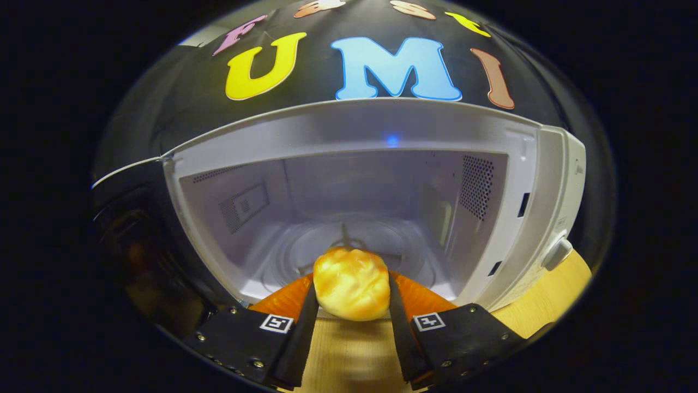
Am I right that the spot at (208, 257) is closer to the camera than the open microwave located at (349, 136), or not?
no

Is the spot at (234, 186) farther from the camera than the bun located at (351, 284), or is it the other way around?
the spot at (234, 186)

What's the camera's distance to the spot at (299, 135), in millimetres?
around 87 millimetres

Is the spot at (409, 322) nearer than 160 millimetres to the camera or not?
yes

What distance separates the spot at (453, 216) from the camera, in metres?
around 0.183 metres

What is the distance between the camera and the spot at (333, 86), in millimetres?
around 366 millimetres

